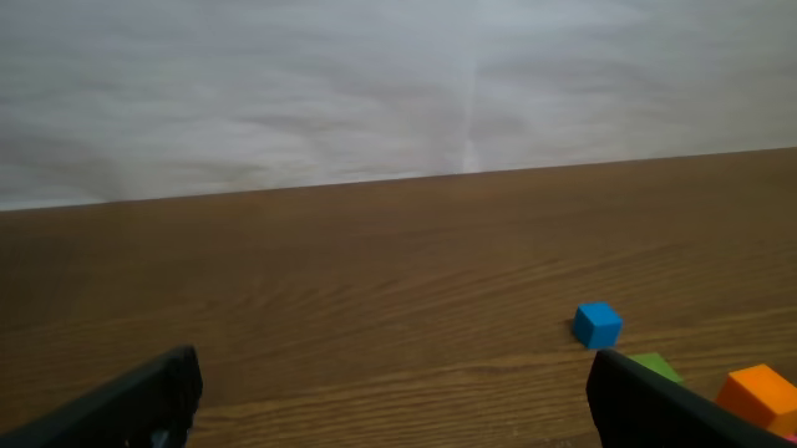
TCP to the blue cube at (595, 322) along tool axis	19.7 centimetres.
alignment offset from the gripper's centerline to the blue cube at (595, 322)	15.6 centimetres right, then 14.4 centimetres down.
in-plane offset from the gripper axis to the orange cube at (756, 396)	20.6 centimetres right, then 11.8 centimetres down.
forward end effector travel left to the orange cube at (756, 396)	10.6 centimetres.
